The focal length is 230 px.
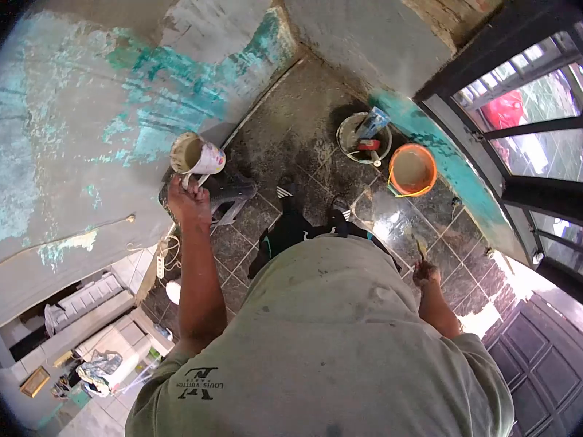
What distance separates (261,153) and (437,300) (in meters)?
1.272

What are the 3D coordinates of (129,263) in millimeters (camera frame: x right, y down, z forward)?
(-1649, 446, 1808)

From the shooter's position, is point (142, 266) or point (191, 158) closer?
point (191, 158)

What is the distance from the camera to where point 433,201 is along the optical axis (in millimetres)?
1264

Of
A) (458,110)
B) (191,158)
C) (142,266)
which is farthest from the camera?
(142,266)

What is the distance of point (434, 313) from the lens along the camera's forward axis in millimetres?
408

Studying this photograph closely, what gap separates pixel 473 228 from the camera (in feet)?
4.113

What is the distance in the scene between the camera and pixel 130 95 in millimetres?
534

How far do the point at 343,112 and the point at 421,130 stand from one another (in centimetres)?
50.5

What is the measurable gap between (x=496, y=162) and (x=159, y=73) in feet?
4.763

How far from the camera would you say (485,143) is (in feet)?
2.268

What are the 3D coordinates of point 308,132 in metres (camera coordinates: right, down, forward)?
(0.102, -0.540, 1.334)

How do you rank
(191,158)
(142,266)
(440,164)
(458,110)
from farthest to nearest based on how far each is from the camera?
1. (142,266)
2. (440,164)
3. (458,110)
4. (191,158)

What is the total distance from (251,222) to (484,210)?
1.563m

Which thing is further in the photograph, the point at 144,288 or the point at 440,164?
the point at 144,288

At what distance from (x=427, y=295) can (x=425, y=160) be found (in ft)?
2.699

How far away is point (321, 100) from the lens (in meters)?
1.259

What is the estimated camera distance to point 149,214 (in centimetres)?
125.9

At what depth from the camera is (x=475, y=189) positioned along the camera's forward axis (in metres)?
0.925

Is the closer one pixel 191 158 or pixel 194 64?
pixel 191 158

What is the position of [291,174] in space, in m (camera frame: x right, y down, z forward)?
(0.000, -0.277, 1.397)

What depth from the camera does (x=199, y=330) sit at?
1.216ft

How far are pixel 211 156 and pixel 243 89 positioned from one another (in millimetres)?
869
